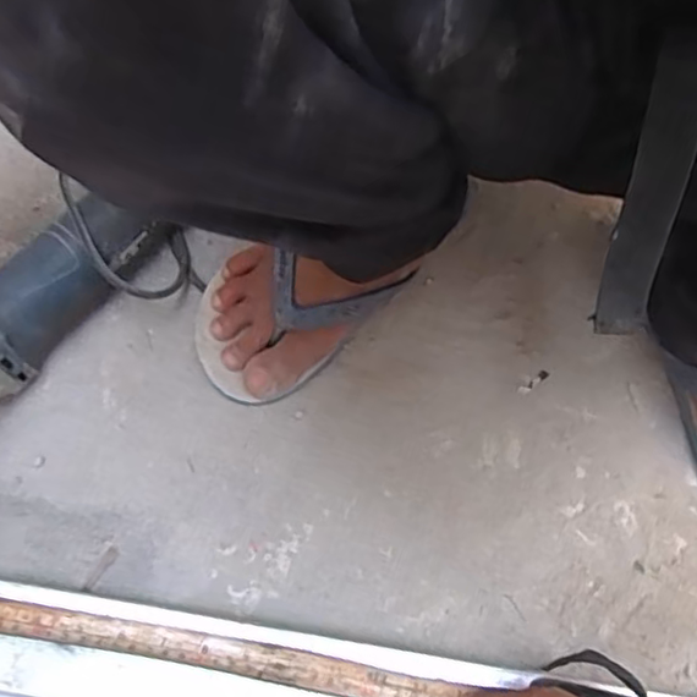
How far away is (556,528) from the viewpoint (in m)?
0.497

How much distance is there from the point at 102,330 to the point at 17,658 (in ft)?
0.781

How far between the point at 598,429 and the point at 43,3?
0.471m

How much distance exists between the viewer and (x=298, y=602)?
47.0 centimetres

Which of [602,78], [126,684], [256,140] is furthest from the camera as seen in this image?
[126,684]

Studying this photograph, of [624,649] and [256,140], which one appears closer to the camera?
[256,140]

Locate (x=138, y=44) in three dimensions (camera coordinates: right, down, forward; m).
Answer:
(-0.044, -0.062, 0.155)

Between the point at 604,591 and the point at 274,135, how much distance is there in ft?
1.347

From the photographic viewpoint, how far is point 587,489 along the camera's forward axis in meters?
0.511

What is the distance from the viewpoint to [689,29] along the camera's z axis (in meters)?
0.294

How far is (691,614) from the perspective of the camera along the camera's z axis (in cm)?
47.6

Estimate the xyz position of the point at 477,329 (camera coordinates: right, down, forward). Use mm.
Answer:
(101, -12, 563)

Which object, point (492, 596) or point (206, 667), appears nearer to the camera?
point (206, 667)

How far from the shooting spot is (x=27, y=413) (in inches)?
20.35

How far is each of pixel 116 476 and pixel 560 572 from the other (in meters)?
0.316

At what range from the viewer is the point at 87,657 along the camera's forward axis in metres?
0.409

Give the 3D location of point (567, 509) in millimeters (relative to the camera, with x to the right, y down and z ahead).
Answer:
(156, 117, 502)

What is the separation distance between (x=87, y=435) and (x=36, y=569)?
96 mm

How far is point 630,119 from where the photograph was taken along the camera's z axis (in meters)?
0.366

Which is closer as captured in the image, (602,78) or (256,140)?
(256,140)

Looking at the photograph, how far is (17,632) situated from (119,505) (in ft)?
0.337

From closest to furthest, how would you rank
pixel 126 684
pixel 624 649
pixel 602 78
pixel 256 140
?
pixel 256 140 < pixel 602 78 < pixel 126 684 < pixel 624 649

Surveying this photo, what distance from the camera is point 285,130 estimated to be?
0.636 ft
